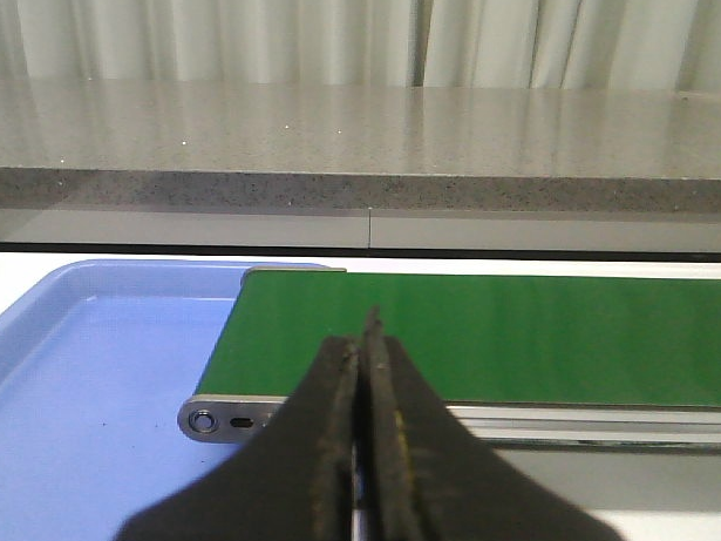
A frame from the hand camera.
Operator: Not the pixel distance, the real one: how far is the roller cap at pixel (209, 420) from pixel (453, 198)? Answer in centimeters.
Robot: I get 37.5 centimeters.
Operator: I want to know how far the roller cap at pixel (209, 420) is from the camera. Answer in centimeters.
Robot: 30.9 centimeters, roughly.
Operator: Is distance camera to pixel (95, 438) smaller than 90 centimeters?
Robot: yes
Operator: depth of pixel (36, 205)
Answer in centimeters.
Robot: About 60.5 centimeters.
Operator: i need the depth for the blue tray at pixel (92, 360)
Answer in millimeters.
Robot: The camera is 449 millimeters from the blue tray at pixel (92, 360).
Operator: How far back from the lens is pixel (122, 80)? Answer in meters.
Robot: It's roughly 1.071 meters from the lens.
